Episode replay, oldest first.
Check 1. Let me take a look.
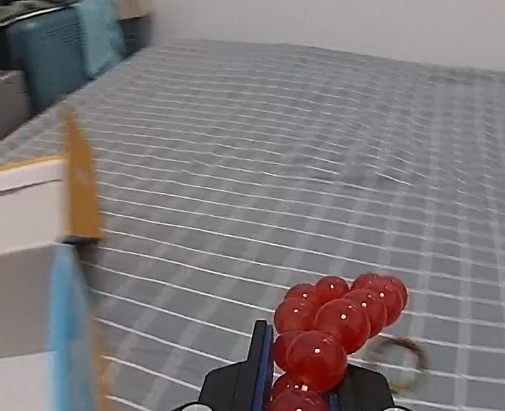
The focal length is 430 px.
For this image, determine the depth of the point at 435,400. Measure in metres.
0.303
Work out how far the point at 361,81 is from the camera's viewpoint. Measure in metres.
1.003
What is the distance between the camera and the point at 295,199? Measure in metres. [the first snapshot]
0.605
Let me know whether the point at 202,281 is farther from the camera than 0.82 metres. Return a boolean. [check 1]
false
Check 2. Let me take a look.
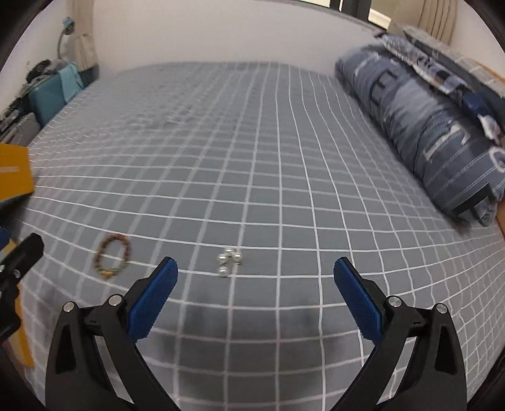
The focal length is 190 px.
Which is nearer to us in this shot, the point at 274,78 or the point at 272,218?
point at 272,218
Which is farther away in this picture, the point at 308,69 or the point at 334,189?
point at 308,69
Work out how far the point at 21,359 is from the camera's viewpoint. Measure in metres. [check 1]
0.351
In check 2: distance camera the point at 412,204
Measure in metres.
0.325
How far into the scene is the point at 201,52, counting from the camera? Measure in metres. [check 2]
0.727
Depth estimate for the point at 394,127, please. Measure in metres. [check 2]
0.445
